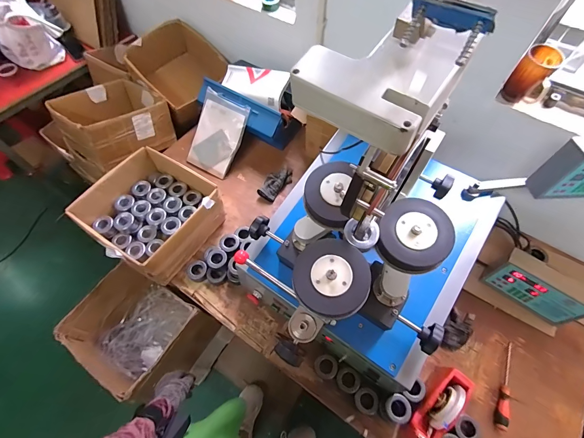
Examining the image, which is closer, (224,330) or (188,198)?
(188,198)

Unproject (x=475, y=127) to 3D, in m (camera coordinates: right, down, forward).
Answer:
(0.529, -0.264, 0.858)

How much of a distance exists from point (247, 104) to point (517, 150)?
33.21 inches

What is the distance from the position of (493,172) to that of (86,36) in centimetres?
187.7

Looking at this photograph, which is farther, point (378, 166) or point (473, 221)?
point (473, 221)

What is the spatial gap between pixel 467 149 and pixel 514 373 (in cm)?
65.4

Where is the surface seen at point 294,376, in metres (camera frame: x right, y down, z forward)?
(0.007, 0.442, 0.831)

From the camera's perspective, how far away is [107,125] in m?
0.993

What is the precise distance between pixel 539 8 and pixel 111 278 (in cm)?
130.4

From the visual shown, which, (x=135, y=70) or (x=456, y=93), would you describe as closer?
(x=456, y=93)

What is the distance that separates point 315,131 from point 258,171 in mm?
272

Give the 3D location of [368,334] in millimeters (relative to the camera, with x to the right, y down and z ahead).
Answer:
(180, 270, 694)

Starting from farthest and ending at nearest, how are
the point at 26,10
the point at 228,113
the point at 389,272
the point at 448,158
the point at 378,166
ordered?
the point at 26,10, the point at 228,113, the point at 448,158, the point at 389,272, the point at 378,166

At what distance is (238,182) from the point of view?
3.669ft

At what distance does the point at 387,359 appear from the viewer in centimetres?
65.8

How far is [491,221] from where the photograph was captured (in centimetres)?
75.6

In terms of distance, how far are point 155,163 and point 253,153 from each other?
1.146 ft

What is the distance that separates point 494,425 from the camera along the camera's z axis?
0.739 meters

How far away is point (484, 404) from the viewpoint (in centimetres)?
77.0

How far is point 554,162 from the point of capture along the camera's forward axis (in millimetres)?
669

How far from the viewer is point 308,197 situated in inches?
23.14

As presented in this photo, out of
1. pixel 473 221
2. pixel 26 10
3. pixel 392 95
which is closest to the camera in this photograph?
pixel 392 95

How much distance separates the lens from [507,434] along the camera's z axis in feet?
2.368
